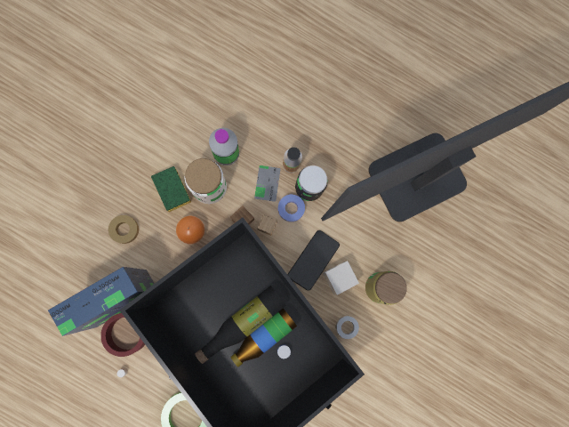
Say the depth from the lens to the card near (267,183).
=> 1.30 m
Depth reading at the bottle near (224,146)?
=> 1.18 m
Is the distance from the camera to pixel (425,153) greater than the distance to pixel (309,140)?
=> no
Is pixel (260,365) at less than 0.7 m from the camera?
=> no
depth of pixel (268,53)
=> 1.35 m
